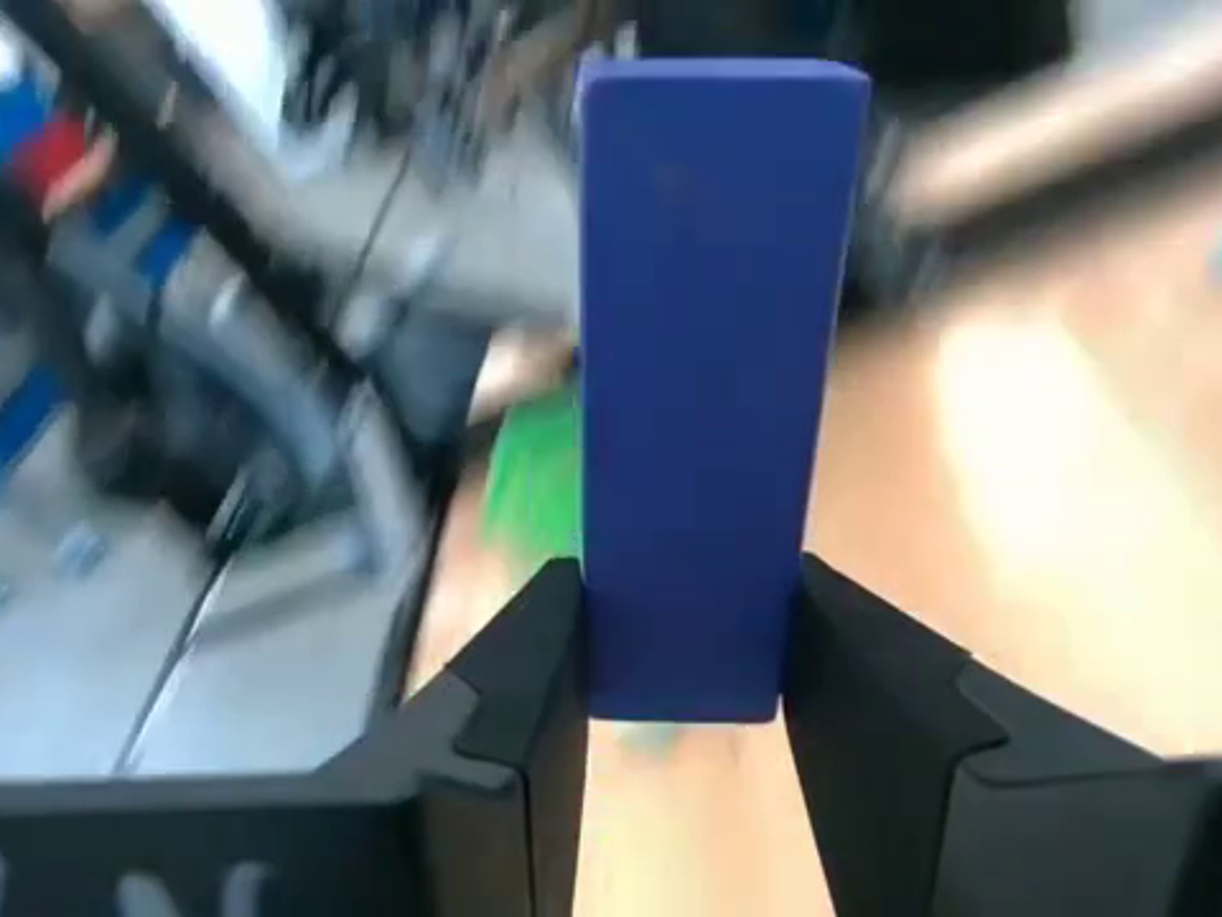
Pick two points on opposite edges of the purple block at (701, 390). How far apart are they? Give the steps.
Actual span ≈ 2.5 cm
Opposite edges: (581, 390), (823, 390)
Apparent span = 823 - 581 = 242 px
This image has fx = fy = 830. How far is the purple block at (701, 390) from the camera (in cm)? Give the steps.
Distance from the camera = focal length × actual span / apparent span = 830 × 2.5 / 242 = 8.6 cm
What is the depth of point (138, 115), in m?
0.508
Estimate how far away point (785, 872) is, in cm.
35.5
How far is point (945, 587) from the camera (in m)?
0.417
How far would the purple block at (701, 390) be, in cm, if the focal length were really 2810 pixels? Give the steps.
Distance from the camera = focal length × actual span / apparent span = 2810 × 2.5 / 242 = 29.0 cm
